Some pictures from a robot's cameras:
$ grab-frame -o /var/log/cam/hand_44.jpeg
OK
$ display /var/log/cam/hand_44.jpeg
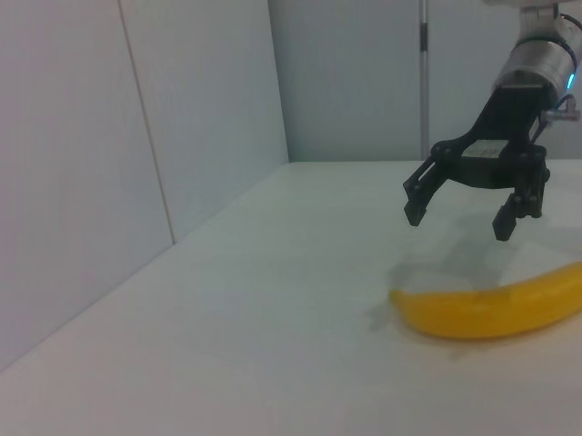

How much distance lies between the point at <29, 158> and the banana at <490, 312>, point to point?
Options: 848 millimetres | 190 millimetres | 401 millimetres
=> 401 millimetres
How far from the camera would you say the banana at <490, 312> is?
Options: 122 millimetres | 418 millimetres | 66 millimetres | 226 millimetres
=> 418 millimetres
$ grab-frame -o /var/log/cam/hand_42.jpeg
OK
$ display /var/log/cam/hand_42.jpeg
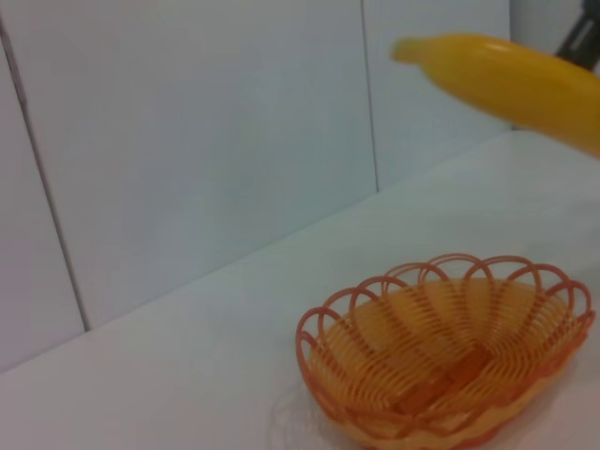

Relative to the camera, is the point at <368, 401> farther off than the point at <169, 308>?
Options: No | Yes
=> No
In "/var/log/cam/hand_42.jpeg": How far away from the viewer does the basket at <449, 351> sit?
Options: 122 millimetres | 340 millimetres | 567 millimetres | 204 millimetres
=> 340 millimetres
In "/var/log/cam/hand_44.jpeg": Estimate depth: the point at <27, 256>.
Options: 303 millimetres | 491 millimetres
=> 491 millimetres
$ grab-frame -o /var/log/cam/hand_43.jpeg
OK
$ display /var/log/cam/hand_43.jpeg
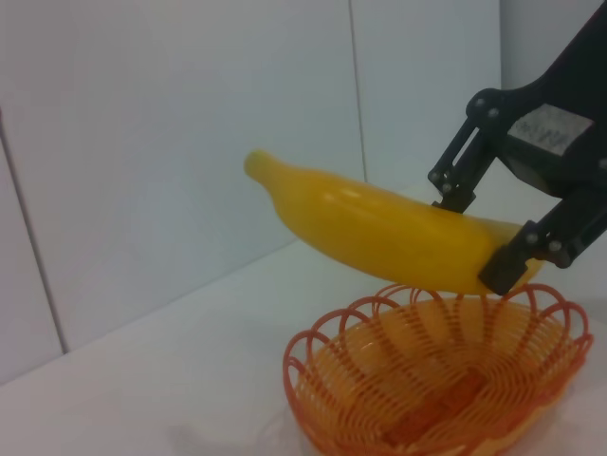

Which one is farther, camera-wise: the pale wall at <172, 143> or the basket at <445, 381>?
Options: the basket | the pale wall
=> the pale wall
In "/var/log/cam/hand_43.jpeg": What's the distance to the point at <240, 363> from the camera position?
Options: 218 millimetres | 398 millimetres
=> 398 millimetres
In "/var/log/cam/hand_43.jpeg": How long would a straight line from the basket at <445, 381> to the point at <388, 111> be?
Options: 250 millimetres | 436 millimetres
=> 436 millimetres
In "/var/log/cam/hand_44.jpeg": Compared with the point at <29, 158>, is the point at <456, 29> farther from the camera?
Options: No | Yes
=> Yes
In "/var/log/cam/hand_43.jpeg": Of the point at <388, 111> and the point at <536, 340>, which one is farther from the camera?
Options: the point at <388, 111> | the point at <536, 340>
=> the point at <388, 111>
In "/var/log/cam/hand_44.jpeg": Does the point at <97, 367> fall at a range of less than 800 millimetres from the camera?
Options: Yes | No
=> Yes
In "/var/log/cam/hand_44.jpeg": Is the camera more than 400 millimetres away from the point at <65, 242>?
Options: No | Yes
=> Yes
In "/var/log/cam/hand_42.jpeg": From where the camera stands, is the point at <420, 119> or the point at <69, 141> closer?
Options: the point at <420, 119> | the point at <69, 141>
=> the point at <69, 141>
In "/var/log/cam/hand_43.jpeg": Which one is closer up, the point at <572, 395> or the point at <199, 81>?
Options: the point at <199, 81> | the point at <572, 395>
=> the point at <572, 395>
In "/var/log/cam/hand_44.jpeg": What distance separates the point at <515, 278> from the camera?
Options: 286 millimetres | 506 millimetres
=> 506 millimetres
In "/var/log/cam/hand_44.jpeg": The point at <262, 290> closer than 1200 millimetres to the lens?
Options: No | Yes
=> Yes
